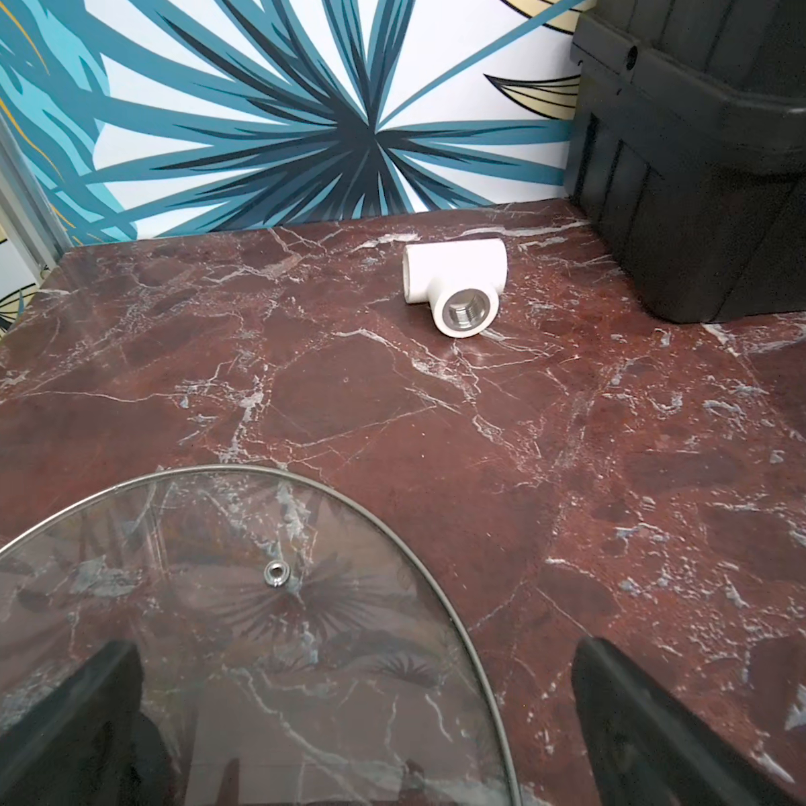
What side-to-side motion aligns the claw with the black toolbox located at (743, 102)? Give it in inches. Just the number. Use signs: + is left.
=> -6.3
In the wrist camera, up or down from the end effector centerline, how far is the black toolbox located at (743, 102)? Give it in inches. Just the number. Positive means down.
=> -4.2
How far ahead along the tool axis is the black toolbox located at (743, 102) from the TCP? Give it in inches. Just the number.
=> 6.1
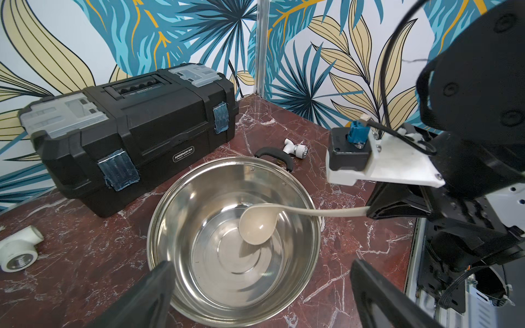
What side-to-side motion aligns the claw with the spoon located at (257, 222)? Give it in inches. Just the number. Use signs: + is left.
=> 0.3
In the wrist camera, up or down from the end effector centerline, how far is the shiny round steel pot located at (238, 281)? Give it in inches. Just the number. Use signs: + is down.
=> 9.6
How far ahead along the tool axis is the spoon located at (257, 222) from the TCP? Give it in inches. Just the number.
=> 8.5
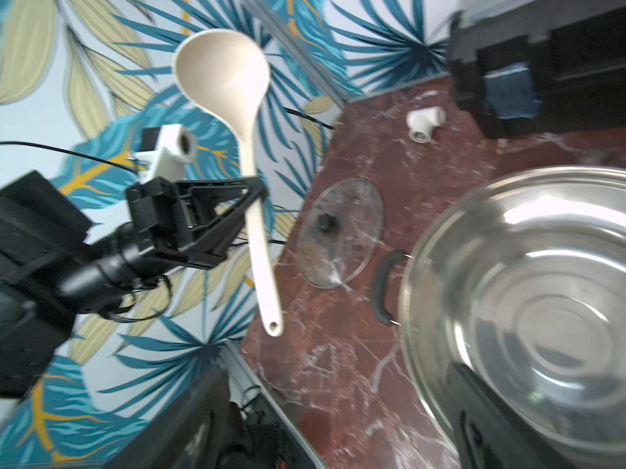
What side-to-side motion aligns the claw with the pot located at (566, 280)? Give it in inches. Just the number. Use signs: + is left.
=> -10.4
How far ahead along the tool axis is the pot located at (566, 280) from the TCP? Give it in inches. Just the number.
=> 7.5
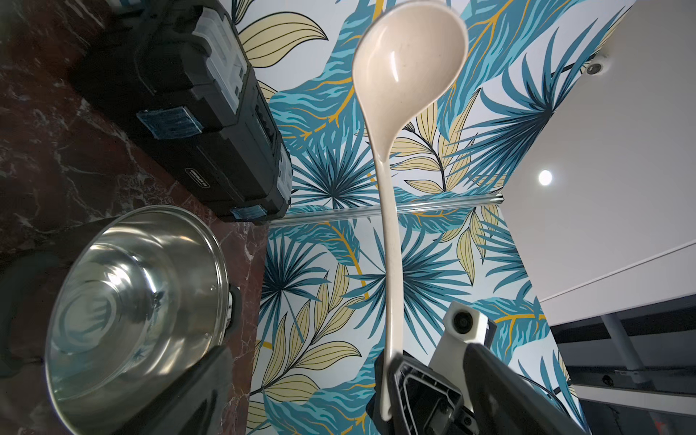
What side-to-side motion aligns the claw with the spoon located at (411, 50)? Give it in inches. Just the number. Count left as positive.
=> -1.7
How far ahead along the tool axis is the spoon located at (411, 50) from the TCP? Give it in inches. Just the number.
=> 5.2
